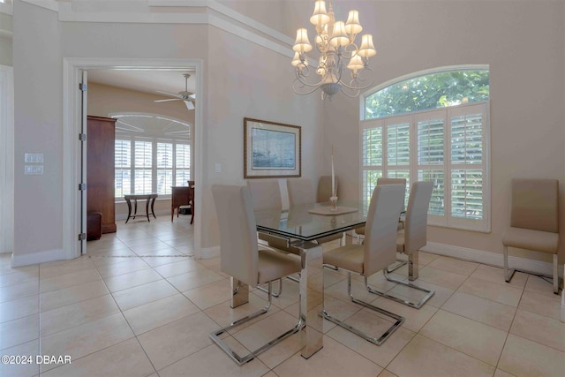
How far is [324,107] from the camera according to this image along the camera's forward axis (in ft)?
16.3

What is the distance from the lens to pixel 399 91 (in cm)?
405

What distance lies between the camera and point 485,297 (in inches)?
93.5

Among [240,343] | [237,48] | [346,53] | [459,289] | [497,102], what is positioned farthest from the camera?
[346,53]

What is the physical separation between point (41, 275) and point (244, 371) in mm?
2686

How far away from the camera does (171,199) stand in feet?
20.9

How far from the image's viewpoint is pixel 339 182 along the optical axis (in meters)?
4.70

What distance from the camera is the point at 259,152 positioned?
4039 millimetres

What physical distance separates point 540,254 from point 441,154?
1.50 metres

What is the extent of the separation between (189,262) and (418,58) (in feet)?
13.5

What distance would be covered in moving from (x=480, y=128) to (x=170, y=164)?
21.6 feet

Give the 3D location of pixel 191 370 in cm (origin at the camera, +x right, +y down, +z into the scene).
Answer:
(-51, 102, 150)

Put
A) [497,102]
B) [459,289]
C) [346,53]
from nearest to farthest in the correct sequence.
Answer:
[459,289] < [497,102] < [346,53]

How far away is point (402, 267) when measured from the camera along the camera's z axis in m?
3.12

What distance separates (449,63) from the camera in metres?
3.47

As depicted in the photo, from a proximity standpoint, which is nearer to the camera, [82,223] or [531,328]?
[531,328]

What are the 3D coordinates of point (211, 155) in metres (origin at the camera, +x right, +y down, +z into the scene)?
(-0.92, -0.42, 3.47)

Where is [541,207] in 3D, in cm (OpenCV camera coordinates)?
(270, 20, 279)

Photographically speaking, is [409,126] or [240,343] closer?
[240,343]

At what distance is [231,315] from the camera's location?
2.08 meters

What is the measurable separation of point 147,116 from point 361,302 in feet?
20.9

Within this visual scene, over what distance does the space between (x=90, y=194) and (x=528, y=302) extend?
19.0ft

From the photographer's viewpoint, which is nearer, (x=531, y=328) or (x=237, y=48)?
(x=531, y=328)
